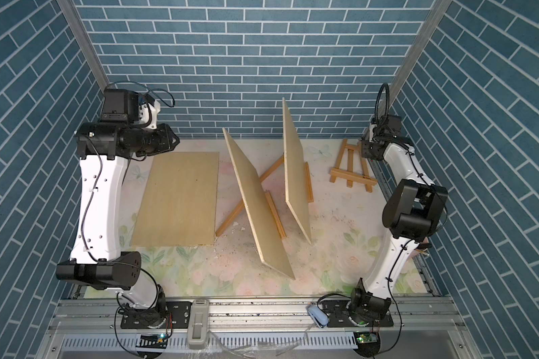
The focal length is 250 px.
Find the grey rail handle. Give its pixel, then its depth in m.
(199, 323), 0.721 m
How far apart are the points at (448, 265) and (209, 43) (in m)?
1.097
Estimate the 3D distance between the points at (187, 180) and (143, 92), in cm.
42.2
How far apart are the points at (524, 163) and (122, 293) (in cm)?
95.0
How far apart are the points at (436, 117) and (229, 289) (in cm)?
90.3
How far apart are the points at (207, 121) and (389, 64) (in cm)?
80.1
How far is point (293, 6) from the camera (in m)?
0.807
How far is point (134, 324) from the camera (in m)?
0.734
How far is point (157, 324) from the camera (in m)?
0.707
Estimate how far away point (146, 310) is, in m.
0.648
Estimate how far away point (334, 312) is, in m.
0.754
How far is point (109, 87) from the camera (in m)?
1.029
